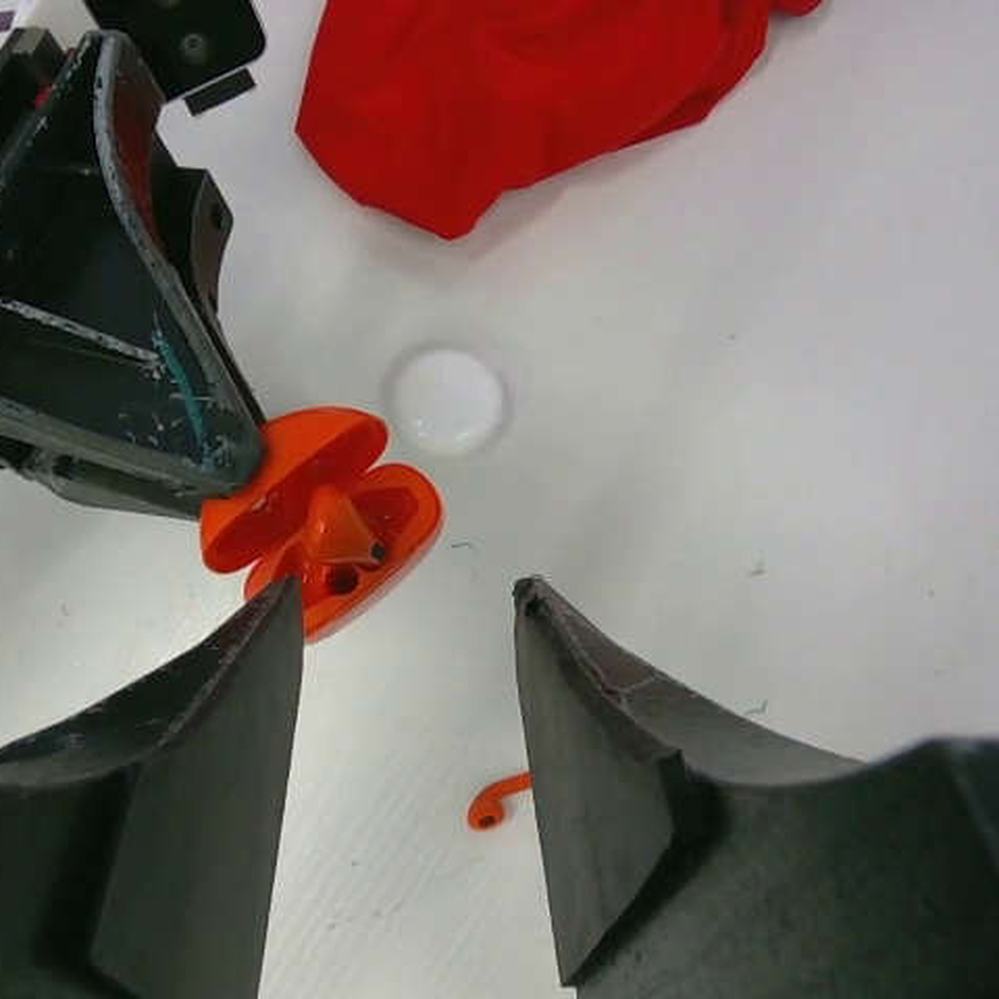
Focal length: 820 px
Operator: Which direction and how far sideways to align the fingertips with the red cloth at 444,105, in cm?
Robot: 1.5 cm to the right
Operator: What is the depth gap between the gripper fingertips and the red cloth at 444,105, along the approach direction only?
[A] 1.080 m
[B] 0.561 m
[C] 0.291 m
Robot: [C]
